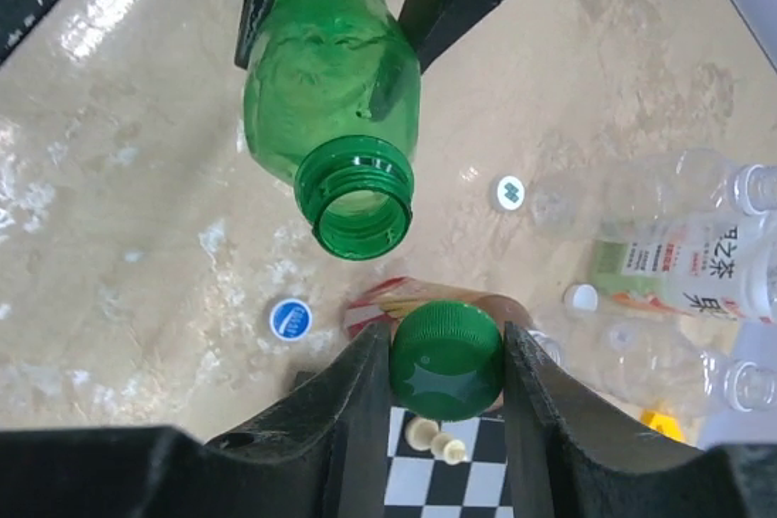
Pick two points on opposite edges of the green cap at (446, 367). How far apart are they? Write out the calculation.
True size ≈ 3.0 cm
Opposite edges: (446, 301), (446, 420)
Size in pixels = 420 - 301 = 119 px
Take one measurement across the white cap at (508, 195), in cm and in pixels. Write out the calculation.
True size ≈ 3.0 cm
Opposite edges: (508, 175), (508, 210)
Size in pixels = 210 - 175 = 35 px
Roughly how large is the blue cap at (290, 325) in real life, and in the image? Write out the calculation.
True size ≈ 2.9 cm
Opposite edges: (290, 298), (290, 341)
Size in pixels = 341 - 298 = 43 px
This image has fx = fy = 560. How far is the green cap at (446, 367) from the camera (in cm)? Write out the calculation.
Depth = focal length × true size / size in pixels = 560 × 3.0 / 119 = 14.1 cm
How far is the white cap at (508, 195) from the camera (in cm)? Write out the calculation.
Depth = focal length × true size / size in pixels = 560 × 3.0 / 35 = 48.0 cm
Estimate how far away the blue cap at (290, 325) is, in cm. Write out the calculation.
Depth = focal length × true size / size in pixels = 560 × 2.9 / 43 = 37.8 cm
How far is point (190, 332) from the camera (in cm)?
35.7
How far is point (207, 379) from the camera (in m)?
0.363
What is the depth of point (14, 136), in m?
0.306
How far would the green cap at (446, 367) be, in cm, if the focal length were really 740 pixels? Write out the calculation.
Depth = focal length × true size / size in pixels = 740 × 3.0 / 119 = 18.7 cm
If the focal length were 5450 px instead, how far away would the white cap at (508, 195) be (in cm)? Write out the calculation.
Depth = focal length × true size / size in pixels = 5450 × 3.0 / 35 = 467.1 cm
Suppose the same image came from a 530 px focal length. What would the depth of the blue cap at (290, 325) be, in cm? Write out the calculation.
Depth = focal length × true size / size in pixels = 530 × 2.9 / 43 = 35.7 cm
